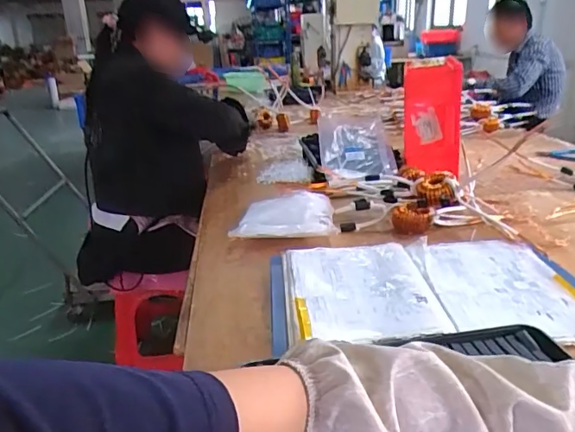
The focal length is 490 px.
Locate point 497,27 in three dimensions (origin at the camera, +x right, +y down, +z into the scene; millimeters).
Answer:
(1007, -903, 2346)

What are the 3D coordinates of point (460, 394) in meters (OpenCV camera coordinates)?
(0.126, 0.130, 0.356)

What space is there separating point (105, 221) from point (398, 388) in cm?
128.2

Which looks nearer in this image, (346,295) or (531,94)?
(346,295)

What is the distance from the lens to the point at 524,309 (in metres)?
0.707

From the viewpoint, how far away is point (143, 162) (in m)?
1.384

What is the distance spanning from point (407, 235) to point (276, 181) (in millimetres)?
496

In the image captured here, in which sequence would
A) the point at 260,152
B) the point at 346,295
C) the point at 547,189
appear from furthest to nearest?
the point at 260,152 → the point at 547,189 → the point at 346,295

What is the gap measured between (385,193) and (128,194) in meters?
0.769

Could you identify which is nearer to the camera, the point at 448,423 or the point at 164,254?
the point at 448,423

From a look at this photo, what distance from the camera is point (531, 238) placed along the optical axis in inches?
37.49

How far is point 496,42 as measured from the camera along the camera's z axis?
2439mm

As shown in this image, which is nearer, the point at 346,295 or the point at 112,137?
the point at 346,295

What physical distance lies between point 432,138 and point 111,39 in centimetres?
100.4

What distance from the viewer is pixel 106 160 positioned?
54.97 inches

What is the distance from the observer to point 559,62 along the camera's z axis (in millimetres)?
2338

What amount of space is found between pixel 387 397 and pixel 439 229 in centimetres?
72.7

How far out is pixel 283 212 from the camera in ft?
3.421

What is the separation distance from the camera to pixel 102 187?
143.9 centimetres

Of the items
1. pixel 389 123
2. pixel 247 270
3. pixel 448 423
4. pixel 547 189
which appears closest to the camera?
pixel 448 423

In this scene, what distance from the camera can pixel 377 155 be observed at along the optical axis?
51.58 inches

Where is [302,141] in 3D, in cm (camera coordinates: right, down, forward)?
(5.1, -25.1, 164.4)

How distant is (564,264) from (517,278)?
119 millimetres
